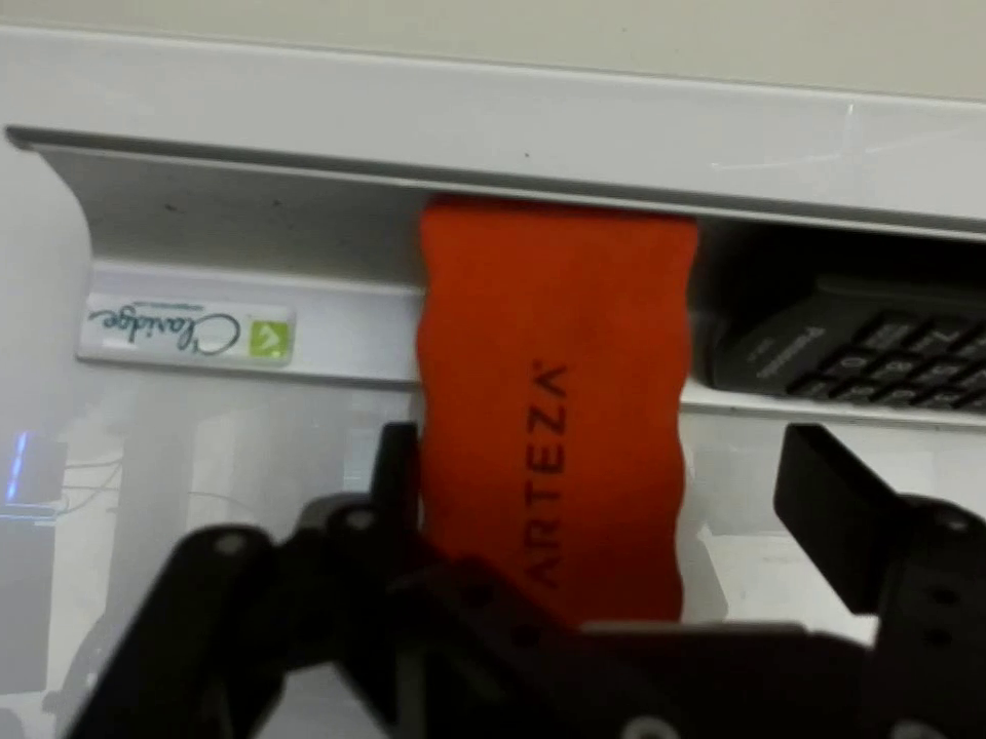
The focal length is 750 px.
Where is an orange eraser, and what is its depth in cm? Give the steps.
Position in the image: (555, 329)
Endpoints: (424, 406), (678, 417)
Size in the image = √((678 − 424)² + (417 − 406)²) = 254 px
Physical size ≈ 5.3 cm
Distance from the camera = focal length × physical size / size in the image = 750 × 5.3 / 254 = 15.6 cm
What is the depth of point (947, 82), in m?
0.23
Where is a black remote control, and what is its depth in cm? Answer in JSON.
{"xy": [944, 348], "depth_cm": 16.5}
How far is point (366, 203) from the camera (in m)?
0.15
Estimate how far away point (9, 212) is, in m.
0.20
